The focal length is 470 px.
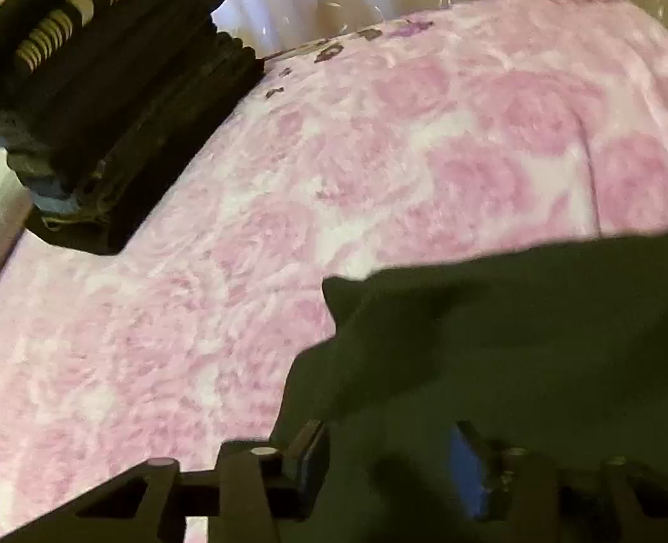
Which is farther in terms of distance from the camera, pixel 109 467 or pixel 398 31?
pixel 398 31

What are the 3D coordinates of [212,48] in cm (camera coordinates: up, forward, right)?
(30.9, 59.4, -17.4)

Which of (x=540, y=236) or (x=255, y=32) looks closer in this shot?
(x=540, y=236)

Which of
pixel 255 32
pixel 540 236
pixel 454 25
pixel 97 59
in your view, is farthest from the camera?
pixel 255 32

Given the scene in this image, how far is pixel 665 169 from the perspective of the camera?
0.27 metres

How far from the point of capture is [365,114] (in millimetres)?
468

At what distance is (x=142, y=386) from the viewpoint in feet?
1.13

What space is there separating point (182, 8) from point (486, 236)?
0.50m

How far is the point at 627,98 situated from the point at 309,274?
302mm

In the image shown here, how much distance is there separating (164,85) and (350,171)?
0.31 m

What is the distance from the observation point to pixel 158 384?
339 millimetres

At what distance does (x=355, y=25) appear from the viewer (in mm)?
1257

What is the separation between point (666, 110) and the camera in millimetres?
300

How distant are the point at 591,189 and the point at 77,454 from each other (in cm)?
43.6

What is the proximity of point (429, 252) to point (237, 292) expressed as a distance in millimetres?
152

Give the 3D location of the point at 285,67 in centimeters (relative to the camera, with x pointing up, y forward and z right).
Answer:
(30.5, 66.4, -7.8)

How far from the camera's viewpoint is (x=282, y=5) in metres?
1.18

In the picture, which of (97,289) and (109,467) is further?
(97,289)

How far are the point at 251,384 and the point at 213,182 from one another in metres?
0.28

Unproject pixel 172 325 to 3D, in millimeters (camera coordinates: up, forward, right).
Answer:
(-42, 377, -135)

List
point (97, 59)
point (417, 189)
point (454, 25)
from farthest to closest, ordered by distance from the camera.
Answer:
point (454, 25)
point (97, 59)
point (417, 189)

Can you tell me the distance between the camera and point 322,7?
1199 millimetres

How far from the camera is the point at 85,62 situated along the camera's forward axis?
0.44 m
